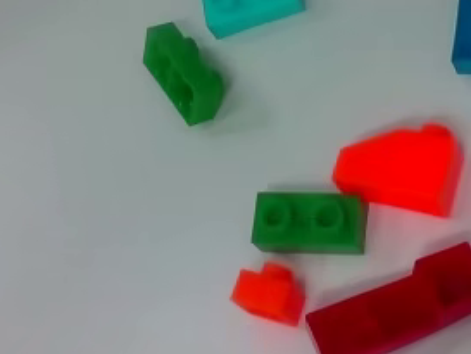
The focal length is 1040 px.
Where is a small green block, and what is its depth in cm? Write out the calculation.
Position in the image: (295, 223)
Opposite edges: (254, 221), (365, 224)
Span in pixels = sqrt((365 - 254)^2 + (224 - 221)^2) = 111 px
Physical span ≈ 3.2 cm
Depth = focal length * physical span / span in pixels = 1040 * 3.2 / 111 = 30.0 cm
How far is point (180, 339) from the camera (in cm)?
30.7
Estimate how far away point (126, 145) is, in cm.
34.1
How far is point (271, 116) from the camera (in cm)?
32.7
